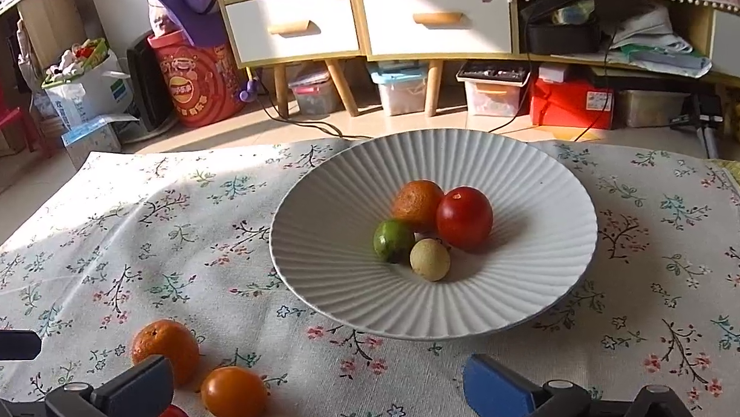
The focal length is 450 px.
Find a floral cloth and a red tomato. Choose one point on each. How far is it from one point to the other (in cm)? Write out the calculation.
Floral cloth: pixel (682, 299), depth: about 21.4 cm
Red tomato: pixel (464, 215), depth: about 27.2 cm
Offset across the image: about 14.8 cm
Depth offset = 27.2 - 21.4 = 5.8 cm
Straight-line distance = sqrt(offset across the image^2 + depth offset^2) = sqrt(14.8^2 + 5.8^2) = 15.9 cm
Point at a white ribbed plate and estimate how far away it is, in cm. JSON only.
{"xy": [541, 242], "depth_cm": 25.7}
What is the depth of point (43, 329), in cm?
33.3
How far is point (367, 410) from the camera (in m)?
0.223
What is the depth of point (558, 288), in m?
0.209
